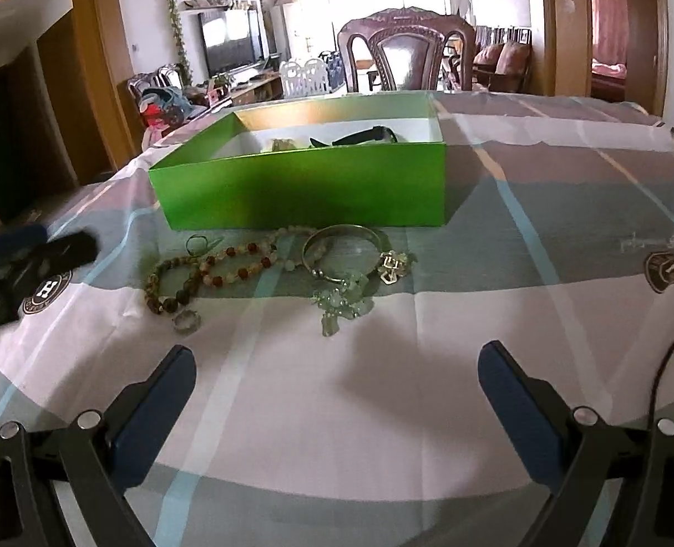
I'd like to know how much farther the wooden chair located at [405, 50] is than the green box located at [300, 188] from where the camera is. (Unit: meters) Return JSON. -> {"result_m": 0.630}
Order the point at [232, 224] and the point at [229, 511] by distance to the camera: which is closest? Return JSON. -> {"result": "point at [229, 511]"}
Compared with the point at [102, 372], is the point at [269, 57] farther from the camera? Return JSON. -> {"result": true}
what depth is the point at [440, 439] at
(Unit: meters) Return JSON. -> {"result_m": 0.145}
